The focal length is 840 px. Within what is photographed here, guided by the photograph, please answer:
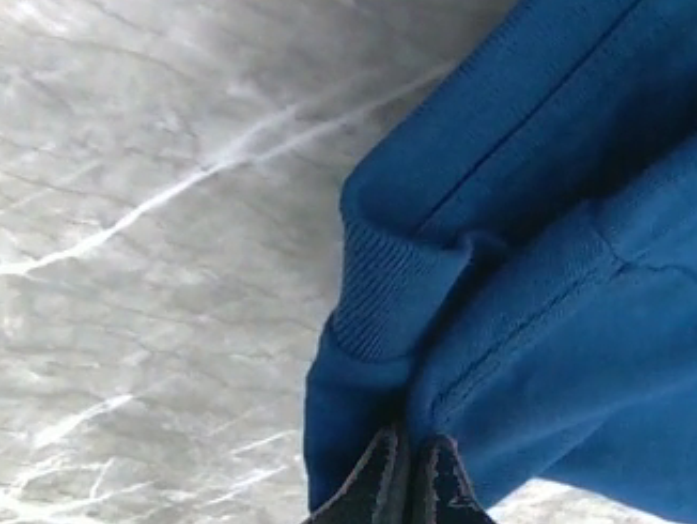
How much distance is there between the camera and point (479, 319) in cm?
14.7

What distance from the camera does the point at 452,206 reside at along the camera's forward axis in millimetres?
144

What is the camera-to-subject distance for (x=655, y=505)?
0.698ft

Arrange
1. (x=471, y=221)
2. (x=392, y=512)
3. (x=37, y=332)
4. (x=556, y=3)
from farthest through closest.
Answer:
(x=37, y=332)
(x=471, y=221)
(x=556, y=3)
(x=392, y=512)

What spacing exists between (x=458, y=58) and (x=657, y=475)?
5.07 inches

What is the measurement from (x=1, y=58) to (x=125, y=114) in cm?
1.8

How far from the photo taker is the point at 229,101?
137 millimetres

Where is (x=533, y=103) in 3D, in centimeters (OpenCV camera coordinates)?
(3.0, -2.5, 13.4)

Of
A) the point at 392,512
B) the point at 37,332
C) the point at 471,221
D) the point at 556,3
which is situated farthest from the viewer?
the point at 37,332

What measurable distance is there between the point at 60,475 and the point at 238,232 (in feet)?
0.284

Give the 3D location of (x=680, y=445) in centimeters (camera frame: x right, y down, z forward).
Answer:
(8.4, 4.6, 20.0)

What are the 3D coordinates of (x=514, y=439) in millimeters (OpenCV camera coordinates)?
(36, 39, 179)

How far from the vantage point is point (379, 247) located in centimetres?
14.0

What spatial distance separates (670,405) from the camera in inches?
7.48

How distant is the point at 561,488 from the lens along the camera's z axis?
0.722ft

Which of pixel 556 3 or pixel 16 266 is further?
pixel 16 266

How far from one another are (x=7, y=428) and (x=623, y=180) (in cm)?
13.9

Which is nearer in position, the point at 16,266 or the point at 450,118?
the point at 450,118

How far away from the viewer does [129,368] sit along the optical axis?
17.7cm

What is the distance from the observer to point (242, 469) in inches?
8.04

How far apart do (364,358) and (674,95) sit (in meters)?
0.069

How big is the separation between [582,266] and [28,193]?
94mm
